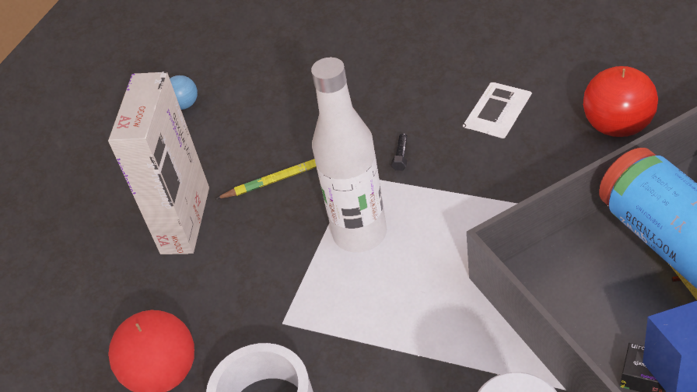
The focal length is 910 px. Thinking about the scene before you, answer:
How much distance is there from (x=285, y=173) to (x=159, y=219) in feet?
0.542

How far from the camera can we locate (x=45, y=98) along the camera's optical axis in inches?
48.22

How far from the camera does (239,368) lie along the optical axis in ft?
2.811

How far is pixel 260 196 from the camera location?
1049 mm

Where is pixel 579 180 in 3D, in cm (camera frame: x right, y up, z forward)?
(23.2, 1.5, 91.0)

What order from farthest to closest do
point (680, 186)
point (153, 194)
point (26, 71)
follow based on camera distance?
point (26, 71)
point (153, 194)
point (680, 186)

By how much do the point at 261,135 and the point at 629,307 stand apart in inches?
19.02

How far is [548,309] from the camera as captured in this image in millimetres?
889

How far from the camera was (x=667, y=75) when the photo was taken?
109.3 centimetres

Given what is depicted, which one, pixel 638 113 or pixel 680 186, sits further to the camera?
pixel 638 113

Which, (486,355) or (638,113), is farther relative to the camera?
(638,113)

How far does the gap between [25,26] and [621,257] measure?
6.981ft

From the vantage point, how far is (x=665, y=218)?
82.6 centimetres

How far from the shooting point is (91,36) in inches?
51.47

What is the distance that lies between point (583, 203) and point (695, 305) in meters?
0.189

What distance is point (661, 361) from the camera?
30.48 inches

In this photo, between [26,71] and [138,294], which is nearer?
[138,294]

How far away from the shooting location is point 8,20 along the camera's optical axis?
262.4cm

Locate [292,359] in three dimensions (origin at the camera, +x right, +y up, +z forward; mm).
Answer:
(-52, -151, 837)

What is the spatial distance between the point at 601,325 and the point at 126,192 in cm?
56.4

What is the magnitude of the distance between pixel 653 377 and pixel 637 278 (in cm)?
12.8

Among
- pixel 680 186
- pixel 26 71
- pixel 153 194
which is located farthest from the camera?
pixel 26 71

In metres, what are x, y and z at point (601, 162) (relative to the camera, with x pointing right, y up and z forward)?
(0.254, 0.033, 0.911)
